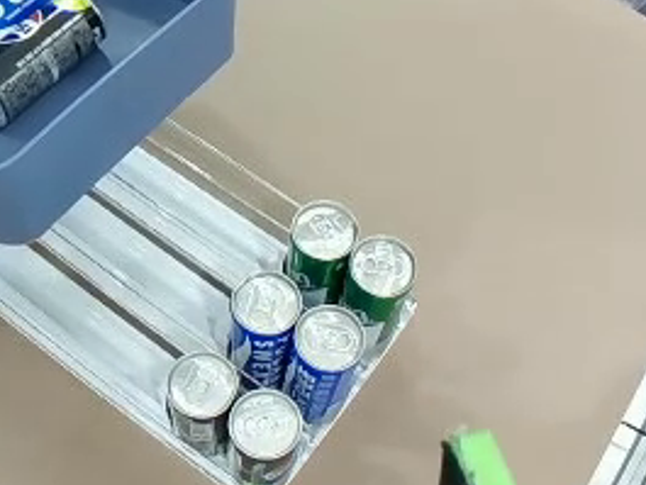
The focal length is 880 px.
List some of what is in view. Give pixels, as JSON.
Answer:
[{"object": "clear three-lane dispenser", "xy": [96, 276]}]

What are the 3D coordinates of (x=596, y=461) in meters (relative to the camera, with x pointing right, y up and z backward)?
(0.249, -0.198, -0.755)

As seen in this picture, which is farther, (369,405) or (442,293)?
(442,293)

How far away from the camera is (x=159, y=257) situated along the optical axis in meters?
0.799

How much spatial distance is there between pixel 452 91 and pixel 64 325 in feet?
1.553

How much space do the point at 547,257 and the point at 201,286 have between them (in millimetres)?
336

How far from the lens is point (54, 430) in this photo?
2.348 feet

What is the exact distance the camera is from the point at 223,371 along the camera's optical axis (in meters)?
0.628

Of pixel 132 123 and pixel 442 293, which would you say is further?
pixel 442 293

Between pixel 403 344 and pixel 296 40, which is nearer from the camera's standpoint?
pixel 403 344

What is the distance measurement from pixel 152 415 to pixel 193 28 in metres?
0.327

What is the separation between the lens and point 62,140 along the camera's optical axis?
21.63 inches

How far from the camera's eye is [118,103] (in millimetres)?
582

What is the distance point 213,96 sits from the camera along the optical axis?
0.899 m

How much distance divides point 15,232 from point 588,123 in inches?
24.74

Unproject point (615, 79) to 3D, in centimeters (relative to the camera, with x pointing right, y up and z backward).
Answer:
(34.2, 18.3, -97.1)

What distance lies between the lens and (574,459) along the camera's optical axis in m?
0.754

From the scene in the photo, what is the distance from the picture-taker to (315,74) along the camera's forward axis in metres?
0.926
